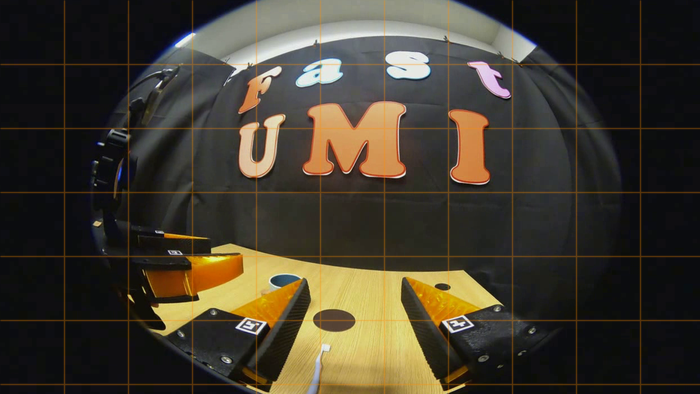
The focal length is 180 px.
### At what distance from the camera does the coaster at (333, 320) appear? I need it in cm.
30.6 centimeters.

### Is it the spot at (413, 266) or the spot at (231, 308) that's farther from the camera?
The spot at (413, 266).

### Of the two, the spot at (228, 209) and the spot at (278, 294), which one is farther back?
The spot at (228, 209).

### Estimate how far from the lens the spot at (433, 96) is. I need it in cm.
50.6 centimeters.

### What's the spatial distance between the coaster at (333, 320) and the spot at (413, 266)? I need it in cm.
38.4 centimeters.

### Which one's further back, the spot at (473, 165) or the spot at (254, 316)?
The spot at (473, 165).

